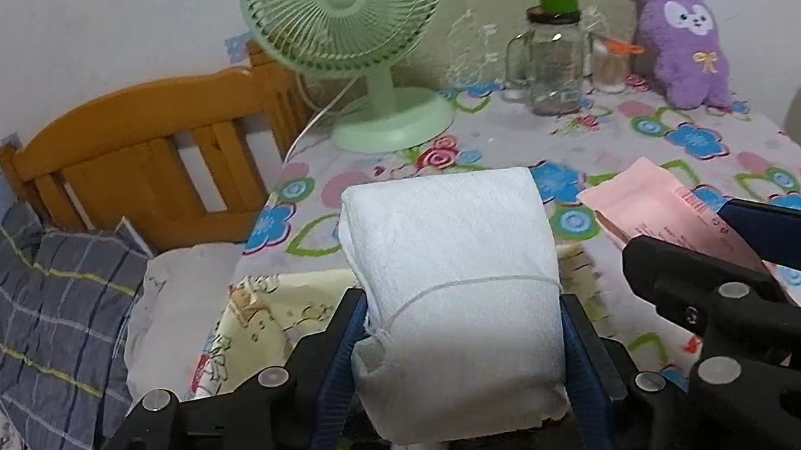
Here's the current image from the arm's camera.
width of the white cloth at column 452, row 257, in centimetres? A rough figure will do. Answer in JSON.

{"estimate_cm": 5}

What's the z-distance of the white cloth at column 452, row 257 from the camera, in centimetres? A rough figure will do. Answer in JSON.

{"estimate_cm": 11}

